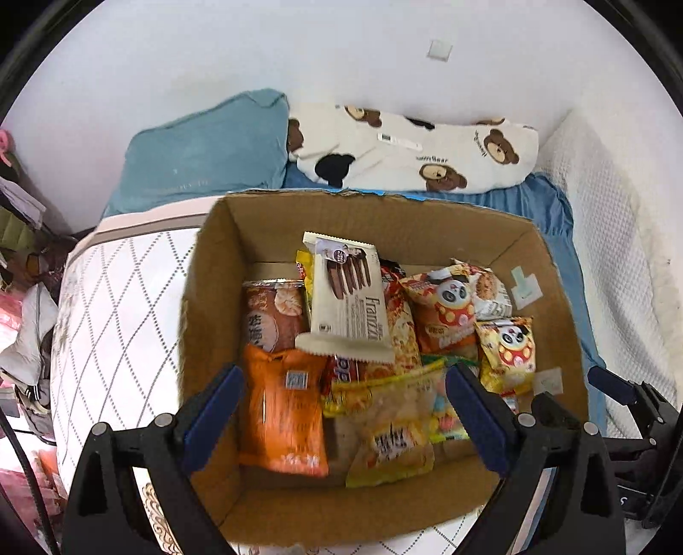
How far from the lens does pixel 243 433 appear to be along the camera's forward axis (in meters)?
0.19

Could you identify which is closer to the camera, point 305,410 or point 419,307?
point 305,410

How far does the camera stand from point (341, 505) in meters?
0.16

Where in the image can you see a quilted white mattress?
(115, 308)

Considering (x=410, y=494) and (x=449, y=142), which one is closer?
(x=410, y=494)

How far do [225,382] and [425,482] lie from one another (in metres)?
0.21

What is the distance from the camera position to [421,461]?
0.653 ft

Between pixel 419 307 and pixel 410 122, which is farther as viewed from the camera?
pixel 410 122

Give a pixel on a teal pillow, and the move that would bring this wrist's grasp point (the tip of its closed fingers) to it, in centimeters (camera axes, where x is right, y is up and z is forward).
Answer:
(205, 154), offset (-49.0, 51.5, 60.4)

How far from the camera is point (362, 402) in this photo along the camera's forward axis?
0.18m

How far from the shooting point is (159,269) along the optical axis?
0.25 m

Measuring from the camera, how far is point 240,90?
69.0 cm

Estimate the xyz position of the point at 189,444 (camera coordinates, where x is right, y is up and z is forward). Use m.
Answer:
(-0.047, -0.046, 0.058)

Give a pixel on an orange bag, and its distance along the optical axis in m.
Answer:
(283, 420), 0.182 m

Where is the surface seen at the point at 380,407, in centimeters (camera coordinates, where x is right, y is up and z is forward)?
(2.6, -8.6, 17.9)

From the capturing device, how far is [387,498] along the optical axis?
16.6 cm

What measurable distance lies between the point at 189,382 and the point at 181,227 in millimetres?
224

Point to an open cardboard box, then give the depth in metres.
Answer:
(384,215), 0.225 metres

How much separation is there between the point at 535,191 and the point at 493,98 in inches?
17.54

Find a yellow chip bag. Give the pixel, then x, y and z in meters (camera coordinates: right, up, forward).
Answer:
[394, 431], at (0.039, -0.108, 0.177)

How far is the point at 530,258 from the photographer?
25.6 centimetres

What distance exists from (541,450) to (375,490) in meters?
0.19

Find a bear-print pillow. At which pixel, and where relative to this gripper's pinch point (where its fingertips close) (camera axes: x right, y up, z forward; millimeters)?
[418, 154], offset (268, 523, 688)
